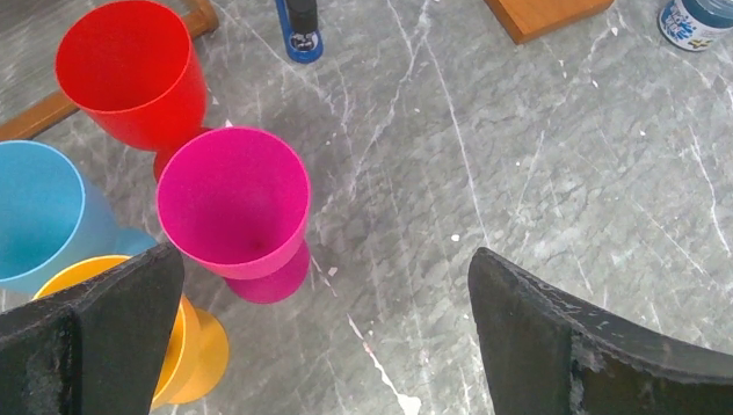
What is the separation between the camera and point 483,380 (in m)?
0.41

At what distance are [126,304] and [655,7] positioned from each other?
628 mm

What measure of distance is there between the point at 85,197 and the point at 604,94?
47.6 cm

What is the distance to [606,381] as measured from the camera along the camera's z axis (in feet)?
0.24

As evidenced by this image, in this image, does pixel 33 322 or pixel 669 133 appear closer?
pixel 33 322

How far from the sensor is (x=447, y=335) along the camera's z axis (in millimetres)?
420

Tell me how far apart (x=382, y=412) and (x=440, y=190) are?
0.20 metres

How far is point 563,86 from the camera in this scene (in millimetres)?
510

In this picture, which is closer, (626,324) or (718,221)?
(626,324)

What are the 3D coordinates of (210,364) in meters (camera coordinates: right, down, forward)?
(-0.116, 0.117, 0.370)

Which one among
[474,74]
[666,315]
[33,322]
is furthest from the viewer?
[474,74]

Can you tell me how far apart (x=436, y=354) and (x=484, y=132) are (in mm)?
212

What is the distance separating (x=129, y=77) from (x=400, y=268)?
26.2 cm

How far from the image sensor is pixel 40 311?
92mm

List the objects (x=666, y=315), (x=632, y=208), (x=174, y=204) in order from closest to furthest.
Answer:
1. (x=174, y=204)
2. (x=666, y=315)
3. (x=632, y=208)

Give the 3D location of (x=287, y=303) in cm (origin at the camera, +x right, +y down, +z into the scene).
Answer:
(-6.7, 8.0, 41.8)

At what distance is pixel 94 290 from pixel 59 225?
290mm

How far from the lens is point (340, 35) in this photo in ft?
1.67

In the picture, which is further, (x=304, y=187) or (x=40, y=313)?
(x=304, y=187)

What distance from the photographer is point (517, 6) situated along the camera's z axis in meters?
0.52

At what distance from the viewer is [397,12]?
1.722 ft

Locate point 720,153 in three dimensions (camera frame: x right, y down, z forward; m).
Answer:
(0.346, -0.053, 0.499)

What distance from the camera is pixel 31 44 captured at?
47.6 cm
